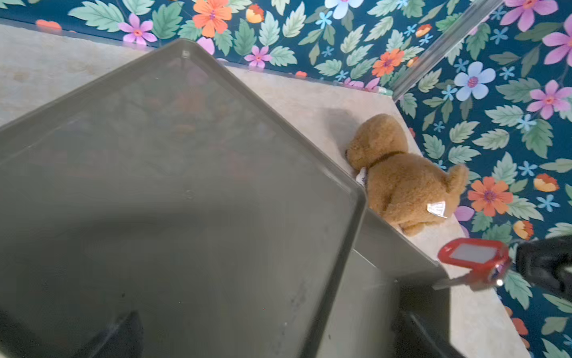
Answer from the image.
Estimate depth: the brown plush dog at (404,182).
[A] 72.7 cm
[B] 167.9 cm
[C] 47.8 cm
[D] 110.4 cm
C

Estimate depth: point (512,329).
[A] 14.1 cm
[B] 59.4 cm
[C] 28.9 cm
B

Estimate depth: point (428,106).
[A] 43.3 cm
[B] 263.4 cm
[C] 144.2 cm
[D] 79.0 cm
D

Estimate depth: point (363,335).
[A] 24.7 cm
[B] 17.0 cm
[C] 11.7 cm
A

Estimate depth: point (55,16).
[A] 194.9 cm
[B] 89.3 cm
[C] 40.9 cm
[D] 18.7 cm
C

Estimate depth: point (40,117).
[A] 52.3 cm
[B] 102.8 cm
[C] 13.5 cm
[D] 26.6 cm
C

